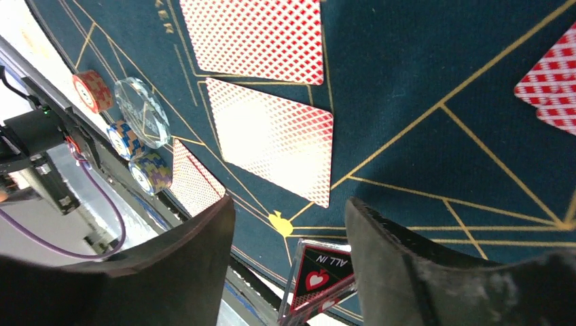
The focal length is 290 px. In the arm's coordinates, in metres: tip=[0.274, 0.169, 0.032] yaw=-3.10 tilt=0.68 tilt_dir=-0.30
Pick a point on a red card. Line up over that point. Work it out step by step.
Red card: pixel (553, 70)
Spot straight below the gripper: (315, 177)
Gap right in the image ≈ 0.075 m
Gap up in the image ≈ 0.076 m
Image right, in the arm's axes = (cos(yaw), sin(yaw)) = (cos(-3.10), sin(-3.10)) = (-0.999, -0.042)
Image up, in the arm's axes = (-sin(yaw), cos(yaw)) = (0.042, -0.999)
Move = gap right × image right + gap up × image up = 0.075 × (-0.999, -0.042) + 0.076 × (0.042, -0.999) = (-0.072, -0.079) m
Target = tip + move = (0.274, 0.169) + (-0.072, -0.079) = (0.202, 0.090) m
Length of the move = √((-0.072)² + (-0.079)²) = 0.107 m
Already lined up (within 0.02 m)? 0.107 ≥ 0.02, so no
